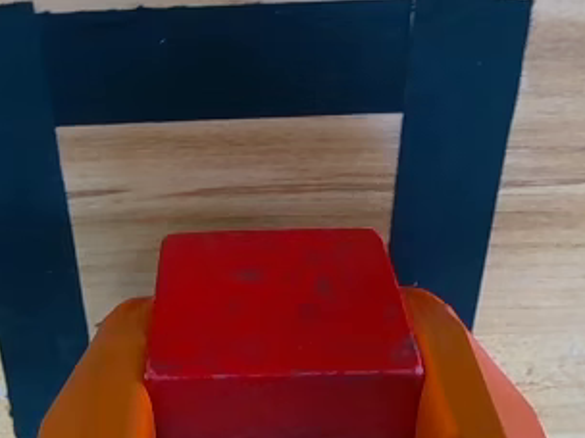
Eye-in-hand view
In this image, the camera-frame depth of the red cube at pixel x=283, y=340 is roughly 11 centimetres.
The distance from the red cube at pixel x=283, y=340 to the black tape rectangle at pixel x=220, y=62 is 5 centimetres.
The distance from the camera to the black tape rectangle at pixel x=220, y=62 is 13 centimetres.
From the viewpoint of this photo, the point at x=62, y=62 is 13 centimetres away.
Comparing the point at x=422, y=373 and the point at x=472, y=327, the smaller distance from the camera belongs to the point at x=422, y=373.
